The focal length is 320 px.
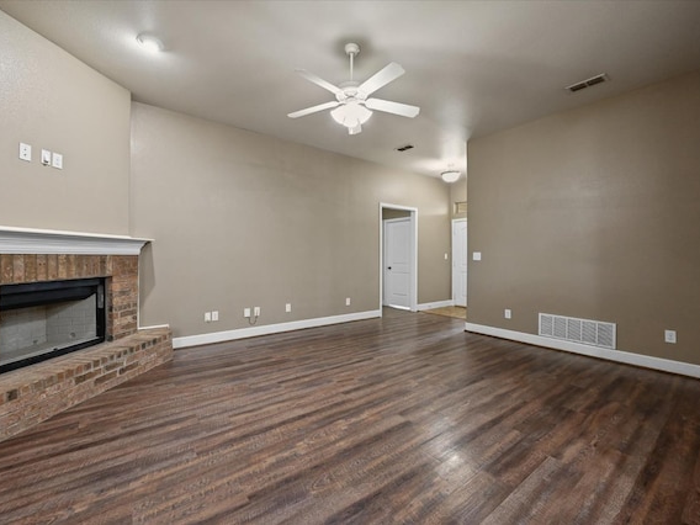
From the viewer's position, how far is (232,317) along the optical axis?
4402mm

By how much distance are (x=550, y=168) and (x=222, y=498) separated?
4755 mm

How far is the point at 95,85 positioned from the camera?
3.05 meters

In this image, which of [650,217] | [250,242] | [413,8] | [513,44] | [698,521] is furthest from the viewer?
[250,242]

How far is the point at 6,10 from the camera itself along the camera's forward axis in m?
2.29

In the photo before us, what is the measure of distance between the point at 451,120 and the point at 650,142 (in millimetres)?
2058

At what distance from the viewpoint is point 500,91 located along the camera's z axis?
351 centimetres

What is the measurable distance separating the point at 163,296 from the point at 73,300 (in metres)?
0.90

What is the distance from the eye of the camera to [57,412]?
2338 mm

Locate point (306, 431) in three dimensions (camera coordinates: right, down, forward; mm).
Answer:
(-294, 1133, 2164)

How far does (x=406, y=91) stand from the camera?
11.3 feet

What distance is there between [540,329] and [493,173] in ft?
7.44

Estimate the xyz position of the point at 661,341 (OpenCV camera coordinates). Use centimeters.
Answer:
(319, 82, 339)

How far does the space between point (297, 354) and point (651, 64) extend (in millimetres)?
4519

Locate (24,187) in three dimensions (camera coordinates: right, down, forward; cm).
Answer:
(-258, -59, 252)

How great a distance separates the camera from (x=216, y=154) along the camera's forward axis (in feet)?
13.9

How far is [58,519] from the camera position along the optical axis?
1.41 metres

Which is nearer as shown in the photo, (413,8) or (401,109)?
(413,8)

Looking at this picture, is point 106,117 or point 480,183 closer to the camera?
point 106,117

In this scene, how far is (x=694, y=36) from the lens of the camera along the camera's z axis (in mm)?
2638

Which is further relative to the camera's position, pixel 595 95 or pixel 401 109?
pixel 595 95

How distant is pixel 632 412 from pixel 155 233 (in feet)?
15.9

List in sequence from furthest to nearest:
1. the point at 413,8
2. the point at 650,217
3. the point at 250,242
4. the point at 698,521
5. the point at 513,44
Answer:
the point at 250,242 > the point at 650,217 > the point at 513,44 > the point at 413,8 > the point at 698,521
